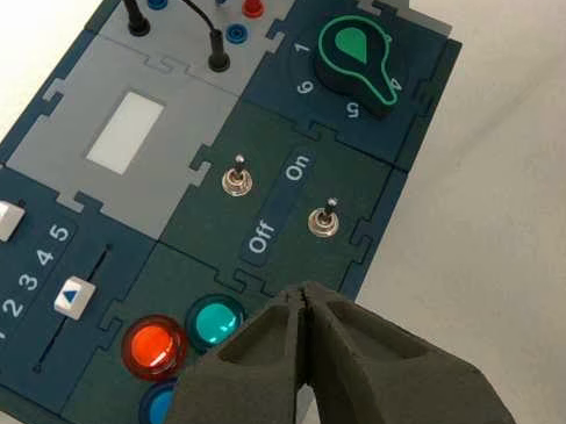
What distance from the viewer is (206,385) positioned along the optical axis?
3.11 inches

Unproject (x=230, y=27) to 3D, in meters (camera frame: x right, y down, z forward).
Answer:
(-0.033, -0.115, 0.314)

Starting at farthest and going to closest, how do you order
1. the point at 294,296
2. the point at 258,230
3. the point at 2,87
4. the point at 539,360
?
the point at 2,87 → the point at 539,360 → the point at 258,230 → the point at 294,296

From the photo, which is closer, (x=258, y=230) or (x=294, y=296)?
(x=294, y=296)

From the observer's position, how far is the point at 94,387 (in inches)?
9.67

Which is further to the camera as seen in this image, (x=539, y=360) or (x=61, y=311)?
(x=539, y=360)

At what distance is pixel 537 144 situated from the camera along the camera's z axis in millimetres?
402

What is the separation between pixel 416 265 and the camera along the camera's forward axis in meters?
0.366

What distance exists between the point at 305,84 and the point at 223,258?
0.387ft

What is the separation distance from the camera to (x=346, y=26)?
0.299 meters

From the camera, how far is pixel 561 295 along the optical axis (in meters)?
0.366

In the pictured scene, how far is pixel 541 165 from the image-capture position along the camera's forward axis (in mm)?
397

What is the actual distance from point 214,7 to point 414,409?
11.86 inches

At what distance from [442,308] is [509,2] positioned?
0.915 feet

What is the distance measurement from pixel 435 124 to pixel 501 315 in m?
0.153

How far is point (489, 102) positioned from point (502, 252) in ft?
0.409

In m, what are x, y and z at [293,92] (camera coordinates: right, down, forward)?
(0.006, -0.072, 0.305)

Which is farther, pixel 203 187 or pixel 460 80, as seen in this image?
pixel 460 80

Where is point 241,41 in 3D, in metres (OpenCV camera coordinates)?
(-0.026, -0.106, 0.313)

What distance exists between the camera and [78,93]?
296 mm

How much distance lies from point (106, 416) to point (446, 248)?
0.835 feet

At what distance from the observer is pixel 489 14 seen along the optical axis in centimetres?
43.9

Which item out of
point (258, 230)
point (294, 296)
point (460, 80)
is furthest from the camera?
point (460, 80)
